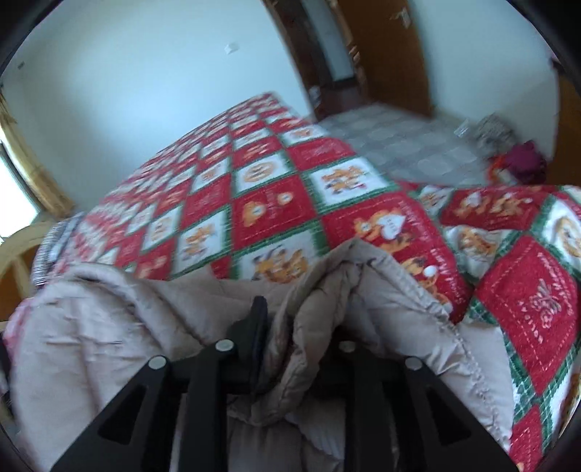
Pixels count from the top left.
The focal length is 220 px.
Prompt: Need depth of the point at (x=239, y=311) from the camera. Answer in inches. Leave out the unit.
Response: 5.2

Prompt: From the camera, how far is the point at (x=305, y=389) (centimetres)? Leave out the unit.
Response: 7.9

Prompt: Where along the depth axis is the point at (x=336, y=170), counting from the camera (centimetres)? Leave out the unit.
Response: 25.8

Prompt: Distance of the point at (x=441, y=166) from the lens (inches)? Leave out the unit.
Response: 38.4

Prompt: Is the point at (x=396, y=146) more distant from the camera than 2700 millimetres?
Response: no

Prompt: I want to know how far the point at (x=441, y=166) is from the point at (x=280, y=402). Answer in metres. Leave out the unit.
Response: 1.367

